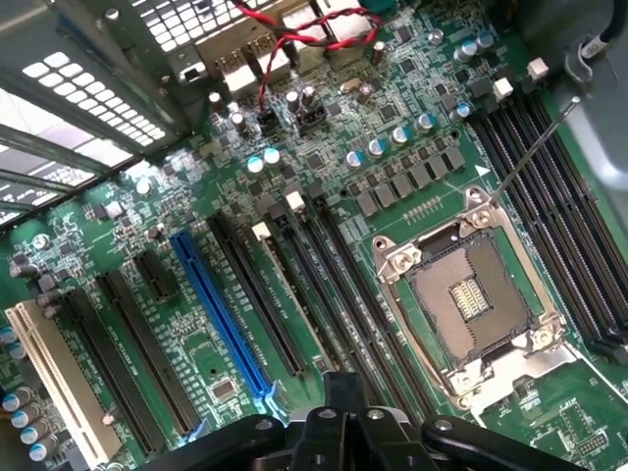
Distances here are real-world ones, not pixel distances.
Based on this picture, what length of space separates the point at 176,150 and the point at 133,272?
66 mm

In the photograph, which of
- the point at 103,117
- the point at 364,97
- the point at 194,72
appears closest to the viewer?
the point at 103,117

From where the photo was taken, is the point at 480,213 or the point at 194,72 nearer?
the point at 194,72

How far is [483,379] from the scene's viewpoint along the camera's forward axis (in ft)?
0.649

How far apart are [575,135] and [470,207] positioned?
7.0 centimetres

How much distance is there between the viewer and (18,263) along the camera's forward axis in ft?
0.634

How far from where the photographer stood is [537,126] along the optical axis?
0.661 feet

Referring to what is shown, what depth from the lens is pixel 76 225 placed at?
0.195m

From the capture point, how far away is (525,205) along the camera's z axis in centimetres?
20.0

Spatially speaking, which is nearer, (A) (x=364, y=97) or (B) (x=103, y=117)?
(B) (x=103, y=117)

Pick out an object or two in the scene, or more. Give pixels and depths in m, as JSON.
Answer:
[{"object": "CPU socket", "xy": [471, 294], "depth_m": 0.203}]

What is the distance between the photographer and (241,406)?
19.8cm

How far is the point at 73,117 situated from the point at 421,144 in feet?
0.513

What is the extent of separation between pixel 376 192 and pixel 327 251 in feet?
0.127

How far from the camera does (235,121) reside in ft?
0.610

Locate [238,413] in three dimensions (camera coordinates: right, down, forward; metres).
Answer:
(-0.038, 0.090, 0.198)

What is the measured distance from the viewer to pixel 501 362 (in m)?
0.197

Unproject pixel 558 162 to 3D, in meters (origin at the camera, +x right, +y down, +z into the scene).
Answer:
(0.129, -0.041, 0.201)
